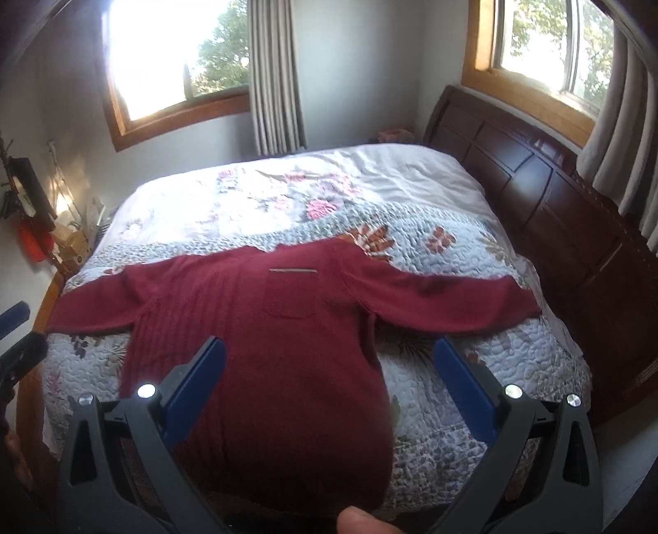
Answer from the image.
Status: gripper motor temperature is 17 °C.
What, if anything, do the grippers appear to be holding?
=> Nothing that can be seen.
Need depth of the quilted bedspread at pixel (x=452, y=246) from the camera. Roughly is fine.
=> approx. 21 inches
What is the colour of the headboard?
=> The headboard is dark reddish-brown.
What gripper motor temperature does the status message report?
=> 17 °C.
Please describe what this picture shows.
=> The picture shows a bedroom in which a garment with long sleeves is spread out on a bed with a floral quilted cover, with windows behind it and gripper parts in the foreground.
